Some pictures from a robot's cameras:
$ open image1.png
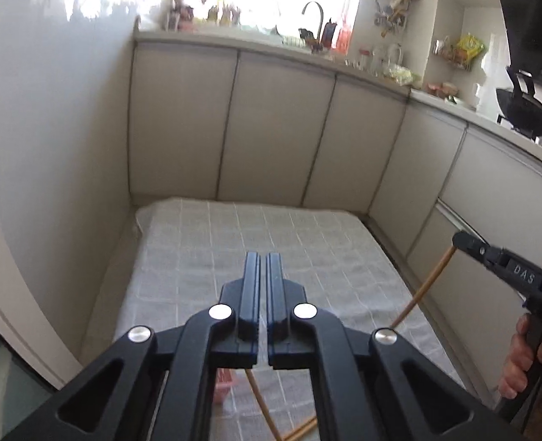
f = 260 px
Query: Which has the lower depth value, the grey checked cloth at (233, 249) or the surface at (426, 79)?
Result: grey checked cloth at (233, 249)
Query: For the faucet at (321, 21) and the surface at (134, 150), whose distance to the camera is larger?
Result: faucet at (321, 21)
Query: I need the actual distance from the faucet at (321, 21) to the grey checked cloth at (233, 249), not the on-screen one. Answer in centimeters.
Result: 129
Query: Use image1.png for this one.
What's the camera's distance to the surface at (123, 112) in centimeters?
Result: 74
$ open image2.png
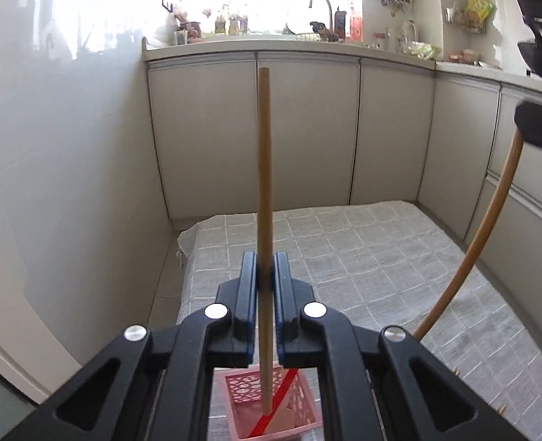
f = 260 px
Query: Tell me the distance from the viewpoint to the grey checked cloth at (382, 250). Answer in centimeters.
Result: 50
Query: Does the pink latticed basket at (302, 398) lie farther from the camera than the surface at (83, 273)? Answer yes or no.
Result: no
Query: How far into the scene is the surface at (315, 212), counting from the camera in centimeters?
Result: 63
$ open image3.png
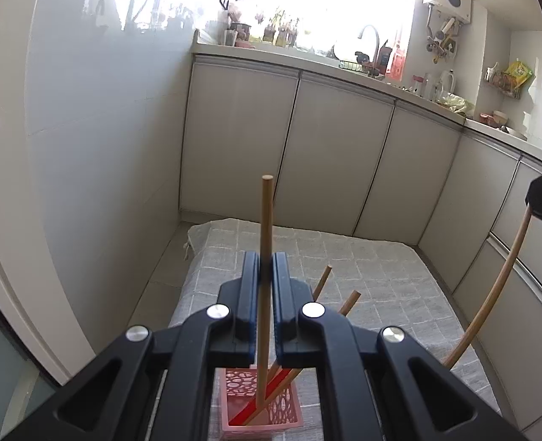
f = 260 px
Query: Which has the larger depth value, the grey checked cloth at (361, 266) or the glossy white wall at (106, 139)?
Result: grey checked cloth
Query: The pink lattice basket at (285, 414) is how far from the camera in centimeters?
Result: 21
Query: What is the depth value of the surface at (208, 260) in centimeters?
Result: 51
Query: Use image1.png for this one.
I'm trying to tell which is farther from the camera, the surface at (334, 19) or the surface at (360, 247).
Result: surface at (334, 19)
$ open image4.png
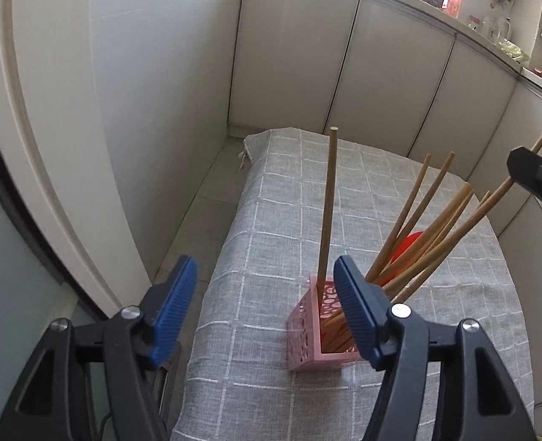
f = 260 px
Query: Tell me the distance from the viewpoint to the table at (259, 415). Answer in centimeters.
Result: 21
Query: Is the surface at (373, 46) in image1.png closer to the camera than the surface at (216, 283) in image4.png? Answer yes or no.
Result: no
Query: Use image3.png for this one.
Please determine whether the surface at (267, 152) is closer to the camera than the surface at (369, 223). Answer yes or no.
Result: yes
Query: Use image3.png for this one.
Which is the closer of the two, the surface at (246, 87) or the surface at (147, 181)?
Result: surface at (147, 181)
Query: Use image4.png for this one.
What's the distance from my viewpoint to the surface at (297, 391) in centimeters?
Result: 23
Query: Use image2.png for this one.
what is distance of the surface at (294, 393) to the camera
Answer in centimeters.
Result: 21
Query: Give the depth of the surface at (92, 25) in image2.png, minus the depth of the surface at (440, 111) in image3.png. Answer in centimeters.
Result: -53
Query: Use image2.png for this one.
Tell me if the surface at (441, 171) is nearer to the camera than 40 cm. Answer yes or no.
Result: no
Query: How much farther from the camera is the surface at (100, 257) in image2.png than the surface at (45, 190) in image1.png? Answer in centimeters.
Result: 11
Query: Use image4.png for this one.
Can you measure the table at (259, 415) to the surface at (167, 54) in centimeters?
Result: 54
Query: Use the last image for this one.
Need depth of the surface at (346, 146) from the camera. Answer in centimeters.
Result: 57
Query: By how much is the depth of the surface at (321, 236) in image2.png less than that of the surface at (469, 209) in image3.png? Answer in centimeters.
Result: 33
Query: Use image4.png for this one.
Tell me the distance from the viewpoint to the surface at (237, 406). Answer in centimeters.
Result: 21
